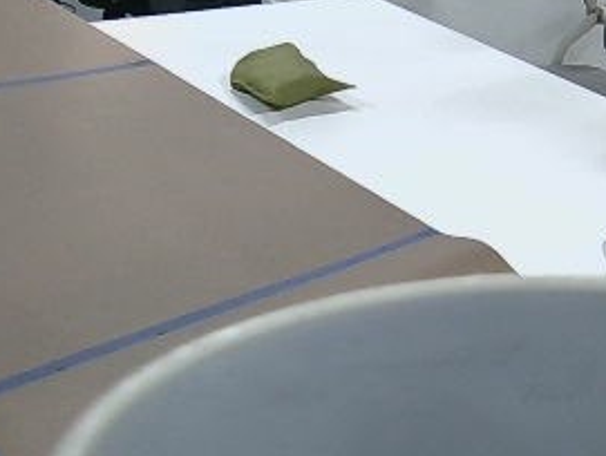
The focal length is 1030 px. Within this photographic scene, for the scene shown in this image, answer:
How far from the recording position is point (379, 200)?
33.86 inches

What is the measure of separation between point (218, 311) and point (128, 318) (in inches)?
2.26

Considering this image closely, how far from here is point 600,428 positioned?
0.134 m

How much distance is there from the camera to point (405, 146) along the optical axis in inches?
48.25

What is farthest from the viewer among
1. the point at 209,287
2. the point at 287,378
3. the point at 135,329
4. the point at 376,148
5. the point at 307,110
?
the point at 307,110

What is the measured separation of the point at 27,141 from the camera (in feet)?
2.924

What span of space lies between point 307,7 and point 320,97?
0.376 metres

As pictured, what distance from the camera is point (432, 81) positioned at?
56.30 inches

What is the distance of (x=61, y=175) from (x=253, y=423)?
0.738 metres

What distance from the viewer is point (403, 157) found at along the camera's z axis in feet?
3.932

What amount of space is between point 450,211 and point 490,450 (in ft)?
3.151

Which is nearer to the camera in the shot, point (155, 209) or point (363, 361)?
point (363, 361)

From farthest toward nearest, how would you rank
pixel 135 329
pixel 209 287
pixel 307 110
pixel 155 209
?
pixel 307 110, pixel 155 209, pixel 209 287, pixel 135 329

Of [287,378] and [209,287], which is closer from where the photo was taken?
[287,378]

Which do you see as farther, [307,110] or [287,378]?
[307,110]

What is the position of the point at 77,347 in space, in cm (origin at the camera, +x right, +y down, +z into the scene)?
(-13.6, 7.3, 64.5)

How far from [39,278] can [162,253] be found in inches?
3.40

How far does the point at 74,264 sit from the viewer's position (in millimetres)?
728

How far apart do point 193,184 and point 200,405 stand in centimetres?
72.9

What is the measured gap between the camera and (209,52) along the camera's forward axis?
4.684 ft

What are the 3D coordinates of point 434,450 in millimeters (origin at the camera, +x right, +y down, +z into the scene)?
(18, 30, 139)

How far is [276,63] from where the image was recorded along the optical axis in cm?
130.9

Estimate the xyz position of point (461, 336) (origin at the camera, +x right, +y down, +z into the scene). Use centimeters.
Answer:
(2.1, 1.4, 13.6)
